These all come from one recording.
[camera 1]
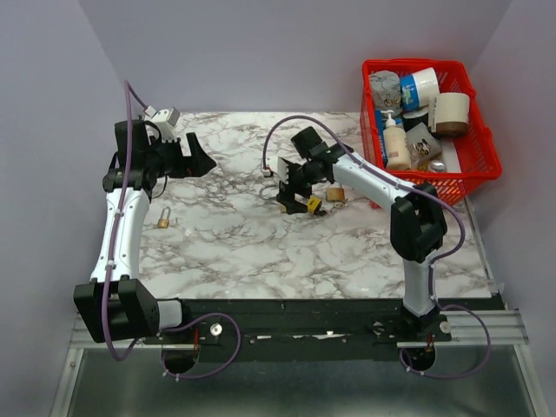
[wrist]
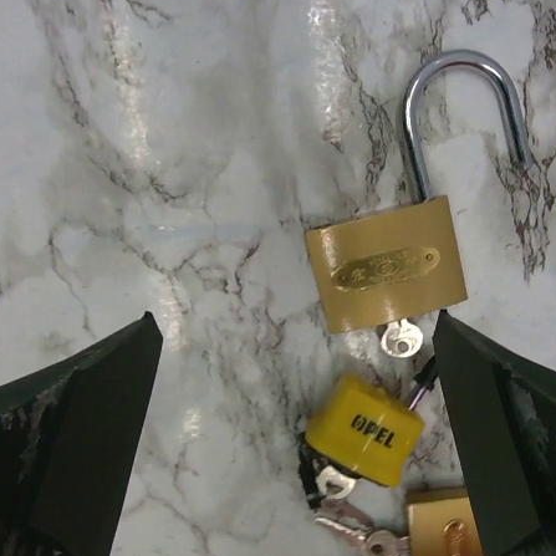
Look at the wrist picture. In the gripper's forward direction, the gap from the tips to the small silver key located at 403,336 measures 4 cm.
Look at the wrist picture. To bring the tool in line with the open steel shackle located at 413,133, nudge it right.
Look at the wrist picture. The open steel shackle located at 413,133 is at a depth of 22 cm.
